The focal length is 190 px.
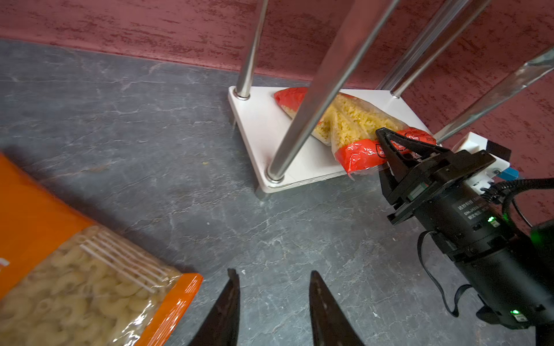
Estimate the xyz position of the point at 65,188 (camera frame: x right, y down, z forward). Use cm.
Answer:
(-26.5, 2.0, 24.6)

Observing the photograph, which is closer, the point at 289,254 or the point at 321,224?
the point at 289,254

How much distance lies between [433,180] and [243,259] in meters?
0.237

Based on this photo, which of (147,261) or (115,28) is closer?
(147,261)

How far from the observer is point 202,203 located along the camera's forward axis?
0.292 m

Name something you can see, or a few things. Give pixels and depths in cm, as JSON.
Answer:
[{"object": "shelf", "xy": [263, 125], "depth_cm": 32.3}]

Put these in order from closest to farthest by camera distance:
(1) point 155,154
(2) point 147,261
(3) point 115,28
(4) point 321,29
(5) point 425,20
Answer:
(2) point 147,261, (1) point 155,154, (3) point 115,28, (4) point 321,29, (5) point 425,20

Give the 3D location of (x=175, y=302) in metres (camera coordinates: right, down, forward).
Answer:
(-0.105, 0.129, 0.205)

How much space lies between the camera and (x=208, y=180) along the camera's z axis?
0.314m

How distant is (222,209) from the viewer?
0.297 metres

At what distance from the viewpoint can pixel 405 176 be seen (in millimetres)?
207

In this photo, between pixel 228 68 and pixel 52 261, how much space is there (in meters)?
0.460

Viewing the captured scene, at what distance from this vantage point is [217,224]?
0.933ft

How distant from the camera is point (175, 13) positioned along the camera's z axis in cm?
38.3

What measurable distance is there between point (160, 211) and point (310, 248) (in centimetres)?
22.8

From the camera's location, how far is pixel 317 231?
1.082ft

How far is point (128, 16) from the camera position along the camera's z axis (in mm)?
367

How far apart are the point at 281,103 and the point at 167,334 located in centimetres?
33.2
